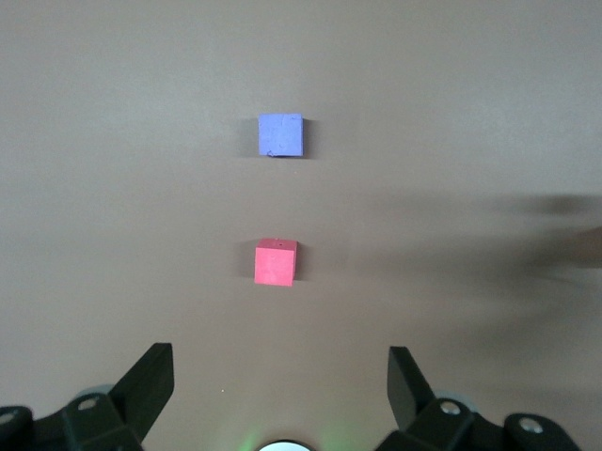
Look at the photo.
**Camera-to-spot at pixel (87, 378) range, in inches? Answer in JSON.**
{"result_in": 27.4}

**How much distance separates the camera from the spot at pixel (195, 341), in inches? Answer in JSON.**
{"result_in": 26.3}

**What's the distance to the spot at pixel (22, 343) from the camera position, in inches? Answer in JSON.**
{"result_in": 27.0}

